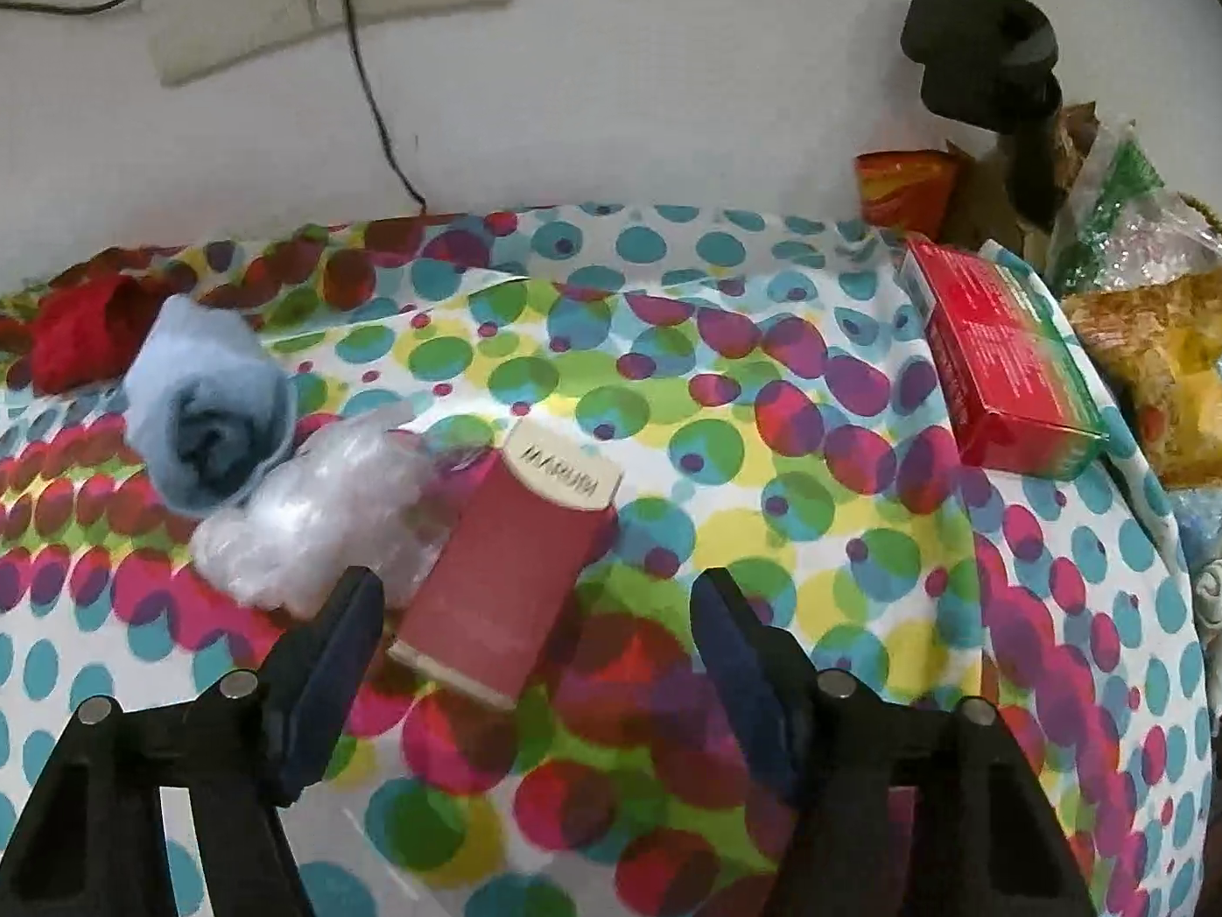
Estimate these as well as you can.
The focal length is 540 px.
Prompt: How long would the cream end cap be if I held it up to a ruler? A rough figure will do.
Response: 3 centimeters.

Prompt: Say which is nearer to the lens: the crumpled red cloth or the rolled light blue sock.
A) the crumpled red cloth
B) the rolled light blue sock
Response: B

